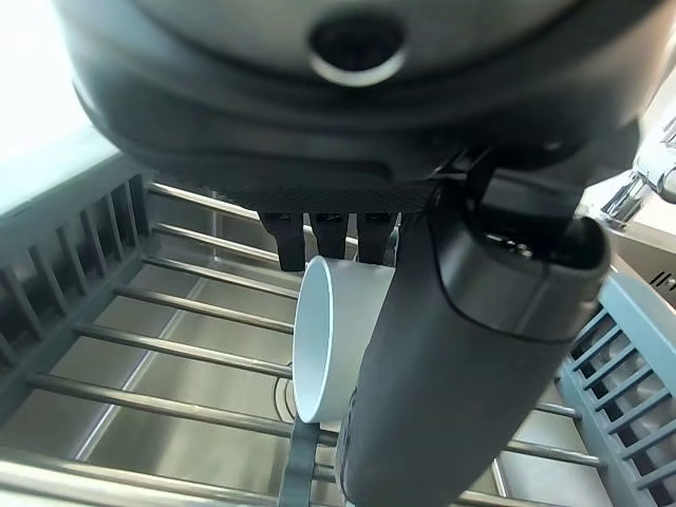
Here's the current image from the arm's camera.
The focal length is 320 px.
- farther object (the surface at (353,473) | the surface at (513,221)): the surface at (353,473)
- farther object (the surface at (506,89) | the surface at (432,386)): the surface at (432,386)
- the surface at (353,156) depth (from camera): 0.059 m
